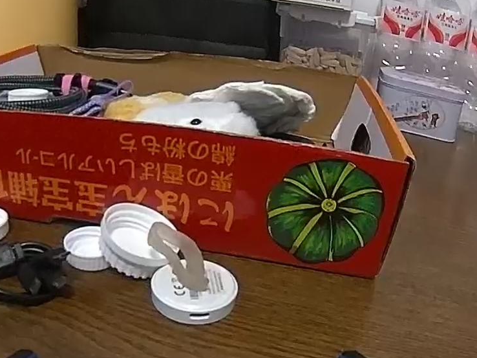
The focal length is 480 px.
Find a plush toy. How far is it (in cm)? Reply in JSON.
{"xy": [245, 118], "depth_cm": 26.7}
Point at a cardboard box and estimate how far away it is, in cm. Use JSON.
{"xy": [313, 205], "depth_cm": 23.5}
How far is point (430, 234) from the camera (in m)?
0.304
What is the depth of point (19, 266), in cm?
23.0
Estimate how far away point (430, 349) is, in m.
0.206
